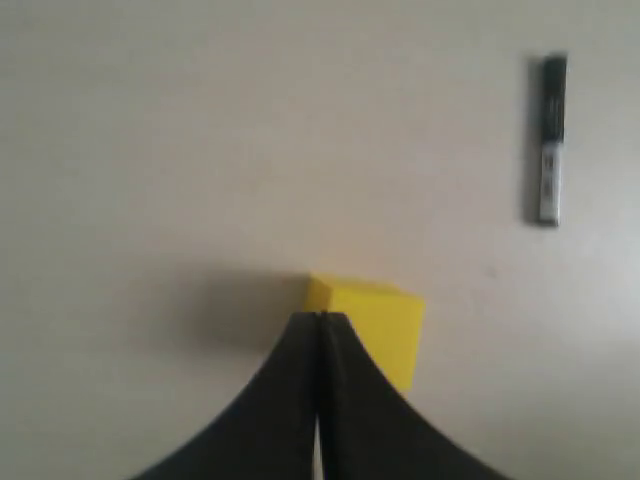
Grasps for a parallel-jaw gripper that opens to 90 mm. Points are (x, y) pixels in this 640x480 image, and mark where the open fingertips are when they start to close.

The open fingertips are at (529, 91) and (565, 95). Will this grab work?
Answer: Yes

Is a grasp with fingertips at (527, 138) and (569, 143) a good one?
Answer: Yes

